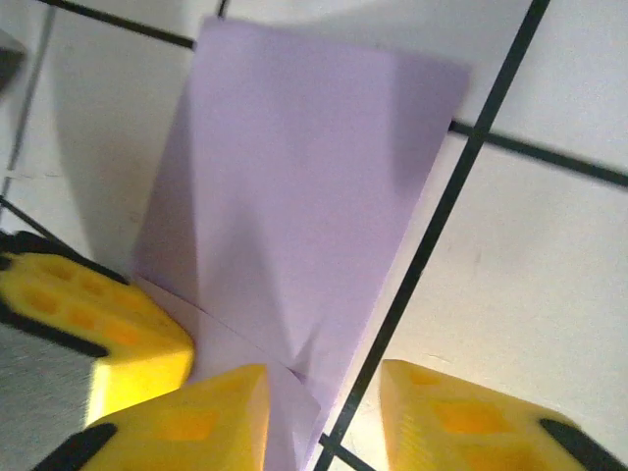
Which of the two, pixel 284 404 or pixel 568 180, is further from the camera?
pixel 284 404

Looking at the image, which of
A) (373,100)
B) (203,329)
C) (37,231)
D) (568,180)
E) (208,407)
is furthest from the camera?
(37,231)

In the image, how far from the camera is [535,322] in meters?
0.096

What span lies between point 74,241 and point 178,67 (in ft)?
0.296

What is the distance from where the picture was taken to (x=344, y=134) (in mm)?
117

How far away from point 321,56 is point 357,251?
0.062 metres

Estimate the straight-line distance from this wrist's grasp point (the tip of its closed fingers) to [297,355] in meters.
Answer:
0.032

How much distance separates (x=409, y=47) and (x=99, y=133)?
5.18 inches

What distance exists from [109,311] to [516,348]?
0.120m

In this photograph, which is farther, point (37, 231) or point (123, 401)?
point (37, 231)

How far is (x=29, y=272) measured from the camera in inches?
4.58

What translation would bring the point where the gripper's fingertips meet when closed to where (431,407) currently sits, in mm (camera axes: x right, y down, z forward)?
(19, -5, -25)

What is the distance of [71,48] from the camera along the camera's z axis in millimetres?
173

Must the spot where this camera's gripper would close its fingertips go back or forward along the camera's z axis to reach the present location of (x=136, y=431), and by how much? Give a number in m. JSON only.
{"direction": "back", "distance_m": 0.030}

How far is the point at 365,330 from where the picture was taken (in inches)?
4.50

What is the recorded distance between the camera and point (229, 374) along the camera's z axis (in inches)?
3.31

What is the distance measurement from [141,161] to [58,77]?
7.0 cm

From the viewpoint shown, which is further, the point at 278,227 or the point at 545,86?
the point at 278,227

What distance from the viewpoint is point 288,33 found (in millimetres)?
126

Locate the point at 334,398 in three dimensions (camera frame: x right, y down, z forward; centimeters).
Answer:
(0.6, 4.9, 11.8)

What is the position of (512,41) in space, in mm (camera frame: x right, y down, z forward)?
(51, -51, 98)

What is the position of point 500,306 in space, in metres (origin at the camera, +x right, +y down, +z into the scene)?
(0.048, 0.017, 0.099)

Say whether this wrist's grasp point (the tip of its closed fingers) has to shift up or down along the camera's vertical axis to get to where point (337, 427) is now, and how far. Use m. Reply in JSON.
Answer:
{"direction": "down", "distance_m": 0.023}

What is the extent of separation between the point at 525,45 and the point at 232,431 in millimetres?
110

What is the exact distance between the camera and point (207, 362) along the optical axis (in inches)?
5.46

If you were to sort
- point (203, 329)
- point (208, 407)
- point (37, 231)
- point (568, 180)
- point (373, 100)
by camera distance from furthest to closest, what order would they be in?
point (37, 231) → point (203, 329) → point (373, 100) → point (568, 180) → point (208, 407)

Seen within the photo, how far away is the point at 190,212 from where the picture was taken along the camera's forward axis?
0.469 ft
